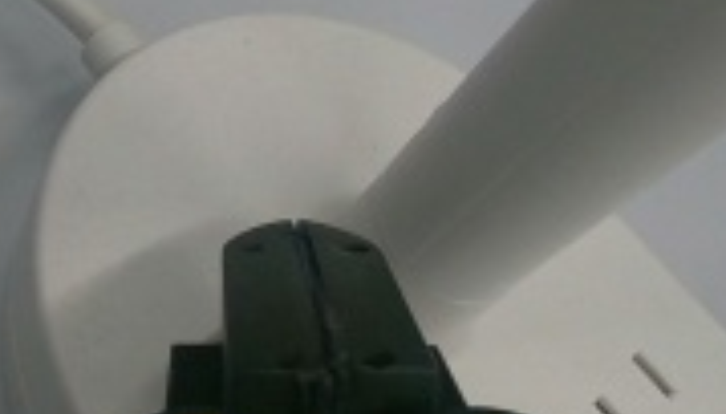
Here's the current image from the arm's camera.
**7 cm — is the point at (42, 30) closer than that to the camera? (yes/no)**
no

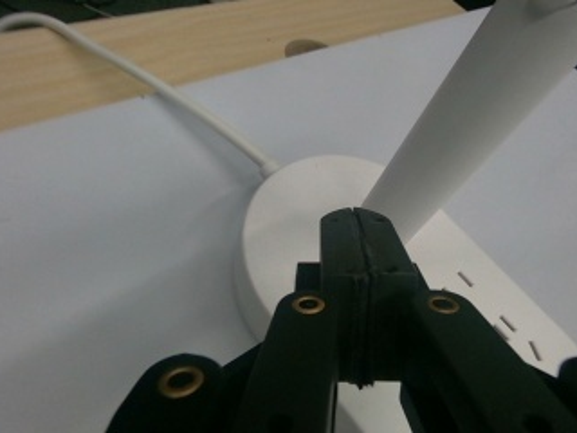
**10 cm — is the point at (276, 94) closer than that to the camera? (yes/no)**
no

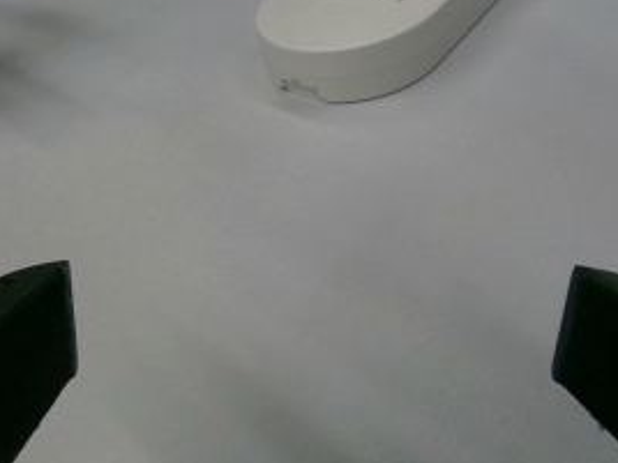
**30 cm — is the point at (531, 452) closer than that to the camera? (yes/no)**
yes

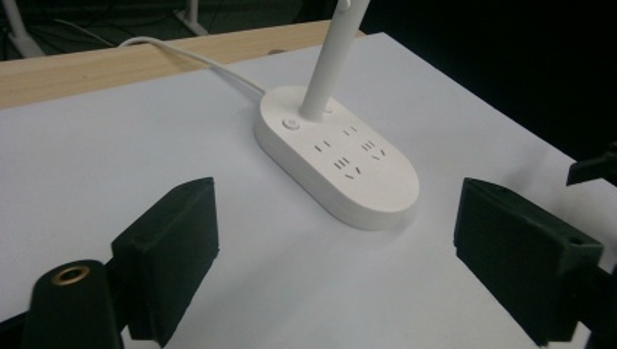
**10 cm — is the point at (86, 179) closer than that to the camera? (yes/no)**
no

